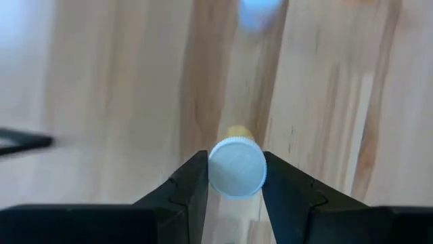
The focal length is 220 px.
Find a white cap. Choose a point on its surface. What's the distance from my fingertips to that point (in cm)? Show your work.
Where the fingertips would meet: pixel (237, 162), depth: about 11.0 cm
White cap: pixel (236, 168), depth: about 9.3 cm
Ahead = object depth - fingertip depth = 9.3 - 11.0 = -1.7 cm
Right of the fingertips: about -0.2 cm
Down from the fingertips: about 0.0 cm
Total distance = sqrt(ahead^2 + right^2 + down^2) = sqrt((-1.7)^2 + (-0.2)^2 + 0.0^2) = 1.7 cm
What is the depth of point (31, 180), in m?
0.227
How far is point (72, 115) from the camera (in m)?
0.222
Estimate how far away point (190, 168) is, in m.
0.082
